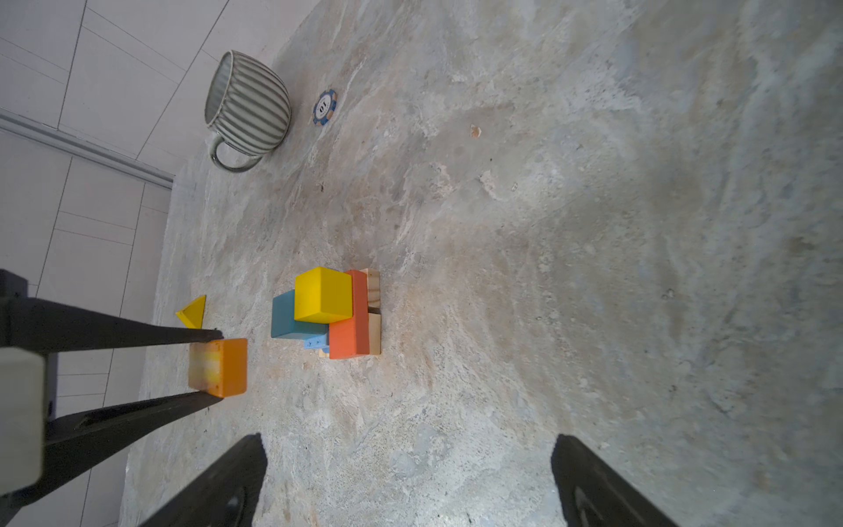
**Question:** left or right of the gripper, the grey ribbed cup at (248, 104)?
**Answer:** left

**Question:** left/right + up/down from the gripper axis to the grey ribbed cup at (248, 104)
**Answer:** 6.9 in to the left, 4.2 in up

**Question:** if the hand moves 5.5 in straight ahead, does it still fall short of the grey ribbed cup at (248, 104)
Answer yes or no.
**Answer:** yes

